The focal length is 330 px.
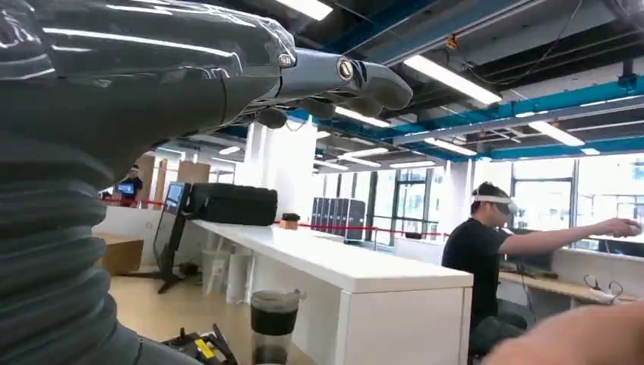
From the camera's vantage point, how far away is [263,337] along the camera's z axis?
1.905ft

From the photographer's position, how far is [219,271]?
3.592 ft

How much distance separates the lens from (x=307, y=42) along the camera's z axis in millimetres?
3480
